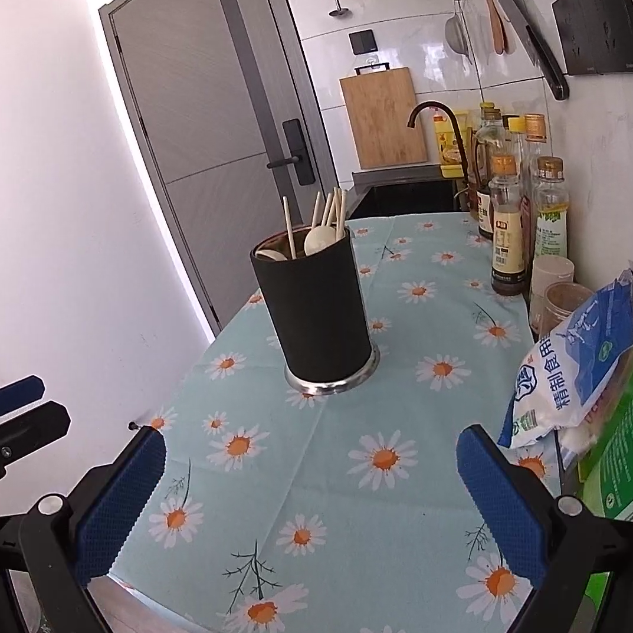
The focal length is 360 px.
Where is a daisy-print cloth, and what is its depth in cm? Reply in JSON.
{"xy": [294, 528], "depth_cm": 27.7}
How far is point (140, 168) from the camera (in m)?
1.57
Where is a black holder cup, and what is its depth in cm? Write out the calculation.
Position in the image: (311, 294)
Edges: (272, 321), (362, 300)
Size in pixels = √((362 - 272)² + (321 - 300)²) = 92 px
Real size ≈ 9.8 cm
Distance = focal length × real size / size in pixels = 360 × 9.8 / 92 = 38.3 cm
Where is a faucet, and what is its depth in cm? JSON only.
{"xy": [425, 105], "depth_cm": 90.5}
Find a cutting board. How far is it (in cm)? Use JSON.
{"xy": [379, 99], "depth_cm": 108.1}
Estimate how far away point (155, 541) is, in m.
0.29
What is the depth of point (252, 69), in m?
1.17
